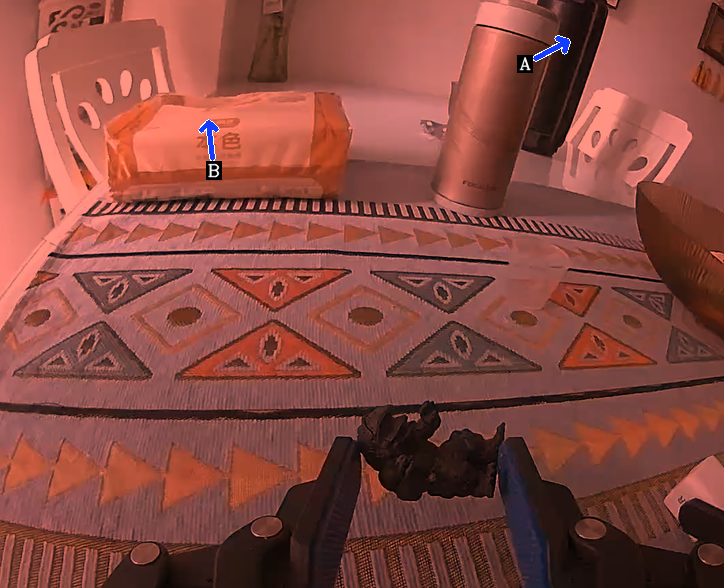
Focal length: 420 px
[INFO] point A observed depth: 51.6 centimeters.
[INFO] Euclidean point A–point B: 55.7 centimeters.
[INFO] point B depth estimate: 28.1 centimeters.
